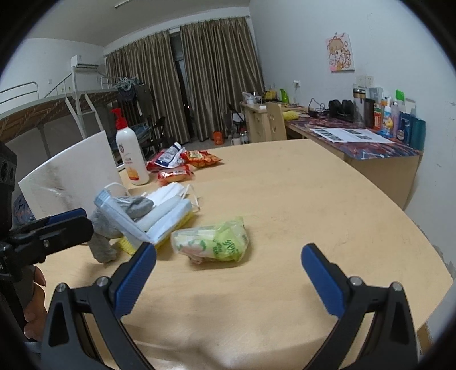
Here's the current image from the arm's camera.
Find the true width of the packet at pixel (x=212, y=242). 3.6 centimeters
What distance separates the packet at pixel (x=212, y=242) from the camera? 15.8 centimeters
